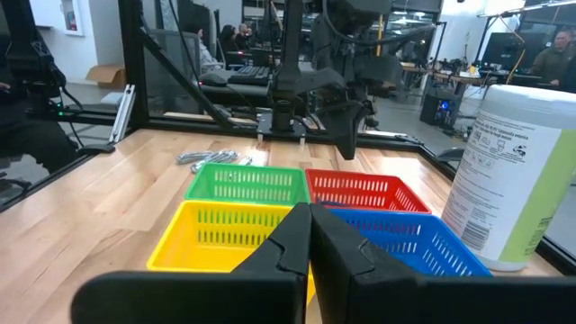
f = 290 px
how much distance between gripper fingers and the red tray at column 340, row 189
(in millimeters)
358 millimeters

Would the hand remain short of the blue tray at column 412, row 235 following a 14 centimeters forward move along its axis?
yes

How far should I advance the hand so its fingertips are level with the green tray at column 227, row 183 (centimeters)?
31.1 centimeters

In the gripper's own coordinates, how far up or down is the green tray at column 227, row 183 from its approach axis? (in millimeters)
down: 128 millimeters

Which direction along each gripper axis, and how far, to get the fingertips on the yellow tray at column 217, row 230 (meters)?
left: 0.091 meters, down: 0.138 meters and forward: 0.197 meters

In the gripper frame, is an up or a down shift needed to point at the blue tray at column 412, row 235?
down

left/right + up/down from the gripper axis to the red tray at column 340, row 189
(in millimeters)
right: 75 millimeters and down: 142 millimeters

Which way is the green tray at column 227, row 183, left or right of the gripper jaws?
left

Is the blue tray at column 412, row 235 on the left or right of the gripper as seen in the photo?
right

